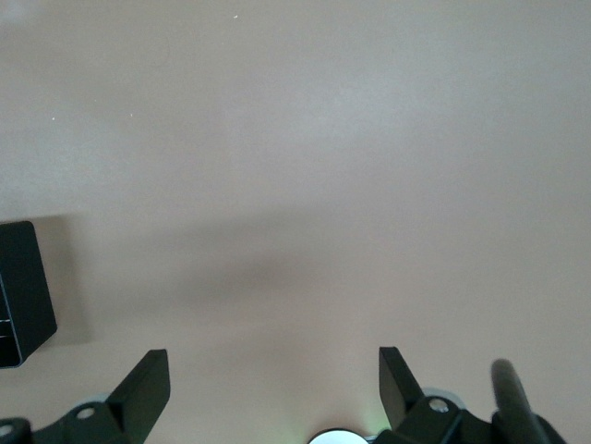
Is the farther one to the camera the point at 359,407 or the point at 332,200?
the point at 359,407

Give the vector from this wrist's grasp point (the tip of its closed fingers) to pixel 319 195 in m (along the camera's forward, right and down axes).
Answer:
(0.471, 0.048, -0.109)

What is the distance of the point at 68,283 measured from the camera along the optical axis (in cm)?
67.4

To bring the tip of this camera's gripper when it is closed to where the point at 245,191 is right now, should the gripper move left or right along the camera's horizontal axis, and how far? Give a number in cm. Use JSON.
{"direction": "left", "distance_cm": 8.3}

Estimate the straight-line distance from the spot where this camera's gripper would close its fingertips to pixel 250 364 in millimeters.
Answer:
583

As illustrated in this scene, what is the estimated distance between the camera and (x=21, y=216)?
2.131 feet

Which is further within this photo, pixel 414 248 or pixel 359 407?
pixel 359 407

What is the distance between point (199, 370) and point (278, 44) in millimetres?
618

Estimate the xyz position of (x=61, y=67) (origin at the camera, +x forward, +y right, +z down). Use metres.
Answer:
(0.602, -0.402, -0.266)

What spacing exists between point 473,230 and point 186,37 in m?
0.60

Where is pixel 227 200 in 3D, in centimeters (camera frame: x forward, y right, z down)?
(63.9, -12.5, -4.1)

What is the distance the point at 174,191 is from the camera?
0.64 metres

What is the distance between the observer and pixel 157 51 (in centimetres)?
59.5

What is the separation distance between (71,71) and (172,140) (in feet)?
0.67

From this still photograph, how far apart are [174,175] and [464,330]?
0.61m

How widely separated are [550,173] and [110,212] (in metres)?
0.79

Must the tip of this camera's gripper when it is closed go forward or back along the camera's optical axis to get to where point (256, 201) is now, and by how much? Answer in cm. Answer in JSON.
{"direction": "forward", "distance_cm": 47.5}

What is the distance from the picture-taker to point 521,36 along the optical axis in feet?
1.90

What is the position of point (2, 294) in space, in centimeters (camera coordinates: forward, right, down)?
(62.2, -51.9, 12.5)

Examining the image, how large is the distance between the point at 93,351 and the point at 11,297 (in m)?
0.20

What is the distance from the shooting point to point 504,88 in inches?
23.41

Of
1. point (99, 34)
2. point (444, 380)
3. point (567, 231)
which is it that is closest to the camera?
point (99, 34)

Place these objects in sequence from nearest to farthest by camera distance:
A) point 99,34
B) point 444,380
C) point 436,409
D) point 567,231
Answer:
point 436,409, point 99,34, point 567,231, point 444,380

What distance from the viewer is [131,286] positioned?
67.3 cm

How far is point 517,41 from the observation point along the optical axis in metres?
0.58

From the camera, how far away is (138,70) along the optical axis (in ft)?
1.97

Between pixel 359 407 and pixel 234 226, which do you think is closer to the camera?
pixel 234 226
